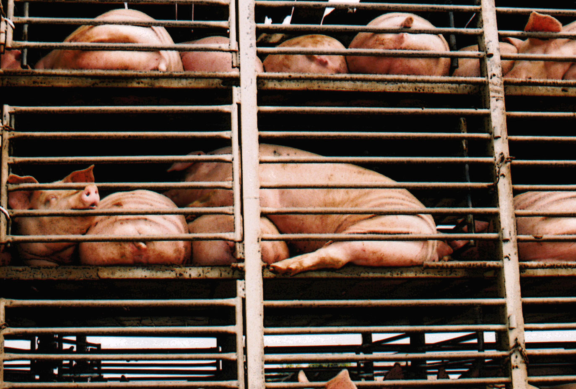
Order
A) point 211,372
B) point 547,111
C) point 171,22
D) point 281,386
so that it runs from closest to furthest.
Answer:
1. point 281,386
2. point 171,22
3. point 547,111
4. point 211,372

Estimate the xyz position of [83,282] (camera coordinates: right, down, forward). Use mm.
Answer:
(-781, 336, 2080)

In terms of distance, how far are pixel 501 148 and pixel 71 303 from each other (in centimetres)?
174

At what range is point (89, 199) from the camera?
201cm

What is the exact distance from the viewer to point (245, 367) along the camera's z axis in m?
1.94

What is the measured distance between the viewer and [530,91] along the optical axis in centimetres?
239

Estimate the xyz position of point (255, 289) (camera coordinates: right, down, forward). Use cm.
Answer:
(-12, 34, 198)

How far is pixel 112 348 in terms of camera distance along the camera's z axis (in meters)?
3.10

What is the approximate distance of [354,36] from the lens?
2.73 m

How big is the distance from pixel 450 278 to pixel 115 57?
5.25 ft

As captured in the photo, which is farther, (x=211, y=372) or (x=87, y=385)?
(x=211, y=372)

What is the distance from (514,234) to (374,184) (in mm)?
574

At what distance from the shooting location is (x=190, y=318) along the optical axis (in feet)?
10.6

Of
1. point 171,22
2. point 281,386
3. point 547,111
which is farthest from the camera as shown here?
point 547,111

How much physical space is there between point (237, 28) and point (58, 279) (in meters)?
1.24

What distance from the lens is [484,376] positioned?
275 centimetres

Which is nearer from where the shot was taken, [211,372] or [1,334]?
[1,334]

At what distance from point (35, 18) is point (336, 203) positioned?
55.4 inches

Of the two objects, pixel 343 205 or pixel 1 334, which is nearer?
pixel 1 334

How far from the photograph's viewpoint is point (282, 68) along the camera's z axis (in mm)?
2539

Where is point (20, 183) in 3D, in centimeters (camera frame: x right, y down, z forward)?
(-101, -4, 207)

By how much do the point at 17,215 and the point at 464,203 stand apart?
7.33ft

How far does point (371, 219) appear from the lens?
220cm
